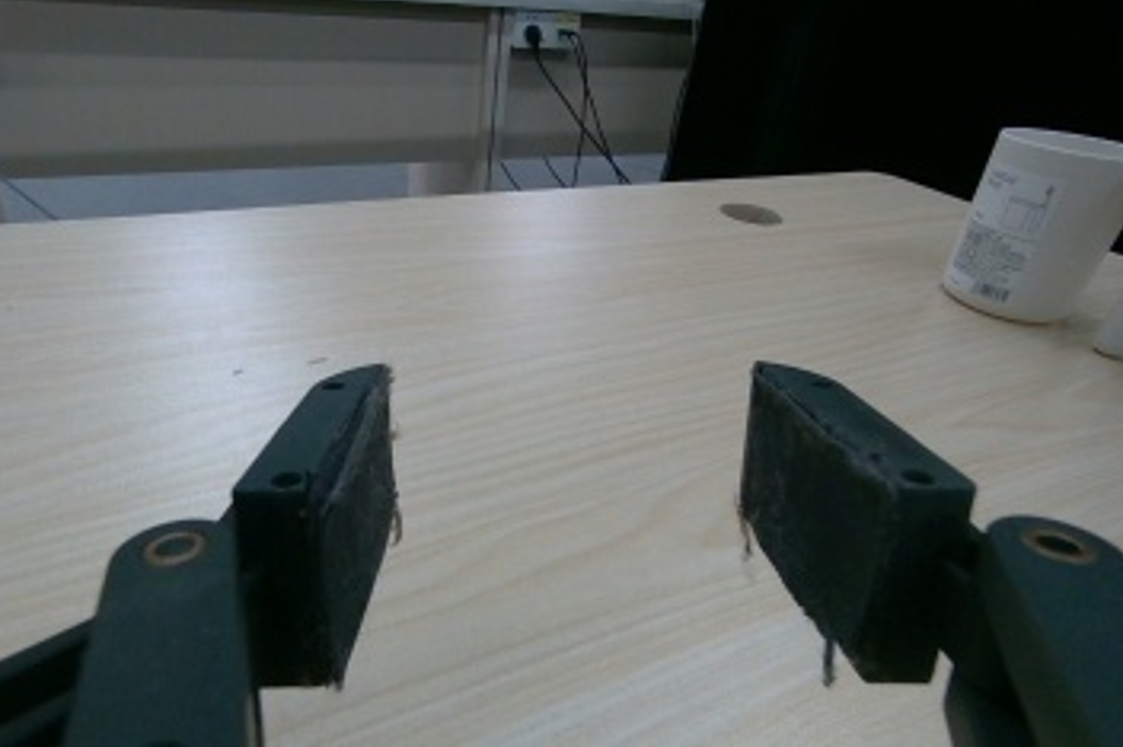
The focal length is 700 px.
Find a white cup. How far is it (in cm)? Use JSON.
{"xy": [1044, 221], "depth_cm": 37.0}
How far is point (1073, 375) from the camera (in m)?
0.356
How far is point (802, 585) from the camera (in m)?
0.088
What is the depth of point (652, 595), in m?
0.208
